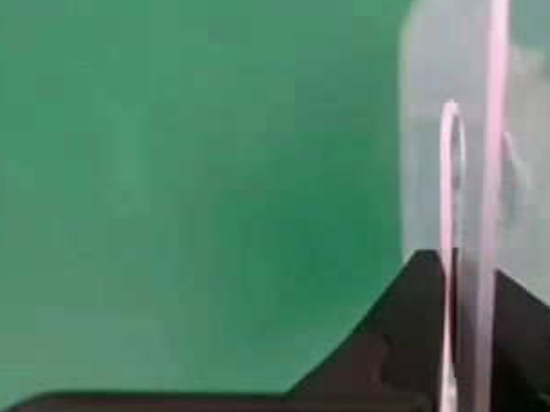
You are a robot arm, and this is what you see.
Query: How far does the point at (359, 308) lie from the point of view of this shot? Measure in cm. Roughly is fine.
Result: approximately 19 centimetres
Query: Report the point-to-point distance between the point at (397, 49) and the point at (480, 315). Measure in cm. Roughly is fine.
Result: approximately 13 centimetres
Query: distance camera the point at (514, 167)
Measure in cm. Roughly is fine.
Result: approximately 18 centimetres
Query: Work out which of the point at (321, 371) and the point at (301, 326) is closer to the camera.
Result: the point at (321, 371)
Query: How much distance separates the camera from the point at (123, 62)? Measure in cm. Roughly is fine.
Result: approximately 19 centimetres
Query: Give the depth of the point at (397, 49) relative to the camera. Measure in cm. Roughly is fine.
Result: approximately 19 centimetres
